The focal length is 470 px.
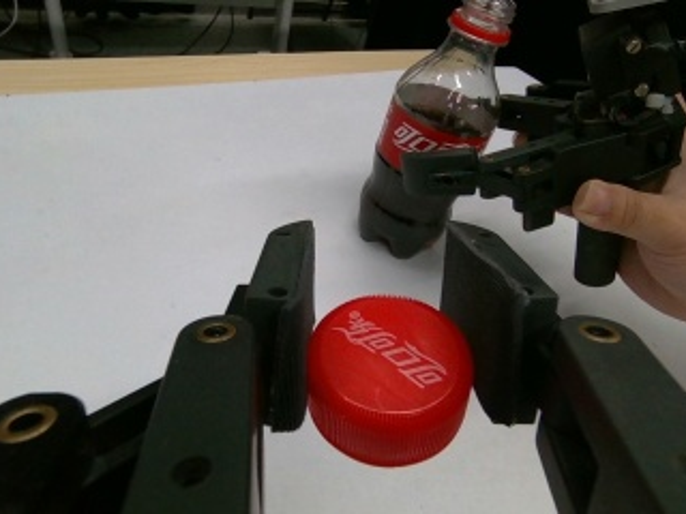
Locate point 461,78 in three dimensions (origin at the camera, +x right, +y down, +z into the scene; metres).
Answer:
(0.062, -0.093, 0.241)

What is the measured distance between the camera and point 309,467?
0.21 meters

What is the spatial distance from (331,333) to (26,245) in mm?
240

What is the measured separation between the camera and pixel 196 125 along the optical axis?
14.56 inches

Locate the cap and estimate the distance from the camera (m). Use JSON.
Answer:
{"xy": [391, 380], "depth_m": 0.079}

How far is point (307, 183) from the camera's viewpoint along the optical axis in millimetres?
350

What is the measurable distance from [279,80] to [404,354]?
42.3 cm

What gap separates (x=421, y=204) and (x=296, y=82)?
245mm

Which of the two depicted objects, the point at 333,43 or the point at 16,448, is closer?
the point at 16,448

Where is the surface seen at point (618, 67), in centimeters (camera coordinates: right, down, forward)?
(12.7, -8.8, 21.2)

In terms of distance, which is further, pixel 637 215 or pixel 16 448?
pixel 637 215

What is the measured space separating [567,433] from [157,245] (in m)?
0.25

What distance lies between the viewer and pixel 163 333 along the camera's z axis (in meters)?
0.24

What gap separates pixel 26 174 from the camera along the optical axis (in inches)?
11.49

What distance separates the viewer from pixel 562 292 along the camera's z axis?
1.080ft

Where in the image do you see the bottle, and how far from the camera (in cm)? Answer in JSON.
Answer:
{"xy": [427, 140], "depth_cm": 24.9}

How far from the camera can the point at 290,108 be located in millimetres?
420

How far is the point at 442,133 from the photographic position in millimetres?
246

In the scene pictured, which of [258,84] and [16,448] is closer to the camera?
[16,448]

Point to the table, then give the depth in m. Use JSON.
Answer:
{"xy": [54, 204], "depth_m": 0.279}
